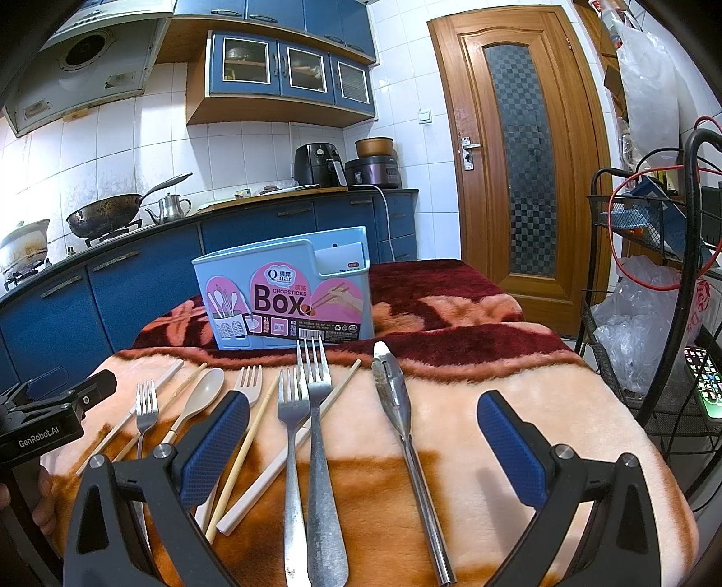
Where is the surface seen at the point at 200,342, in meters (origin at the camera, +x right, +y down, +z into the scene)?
(-0.221, 0.040, 0.332)

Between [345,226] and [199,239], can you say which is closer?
[199,239]

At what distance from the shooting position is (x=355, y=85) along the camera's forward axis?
1264mm

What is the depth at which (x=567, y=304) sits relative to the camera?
114.4 cm

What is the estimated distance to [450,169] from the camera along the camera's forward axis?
1339mm

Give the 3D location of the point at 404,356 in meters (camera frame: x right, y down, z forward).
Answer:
(0.036, 0.037, 0.236)

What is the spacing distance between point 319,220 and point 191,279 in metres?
0.554

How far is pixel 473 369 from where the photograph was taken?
0.674 feet

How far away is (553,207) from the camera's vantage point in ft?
3.410

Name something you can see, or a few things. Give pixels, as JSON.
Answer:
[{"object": "wall tiles", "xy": [149, 135]}]

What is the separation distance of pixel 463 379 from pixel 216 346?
11.57 inches

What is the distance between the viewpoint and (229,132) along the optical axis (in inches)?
42.95

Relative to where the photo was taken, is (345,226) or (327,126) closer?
(345,226)

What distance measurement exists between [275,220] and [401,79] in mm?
1276

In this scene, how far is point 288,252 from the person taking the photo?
0.244 meters

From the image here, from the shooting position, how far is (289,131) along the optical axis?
1.349 metres

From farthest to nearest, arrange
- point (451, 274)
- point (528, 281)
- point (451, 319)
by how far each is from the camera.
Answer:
point (528, 281) → point (451, 274) → point (451, 319)

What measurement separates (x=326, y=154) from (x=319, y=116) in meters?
0.392
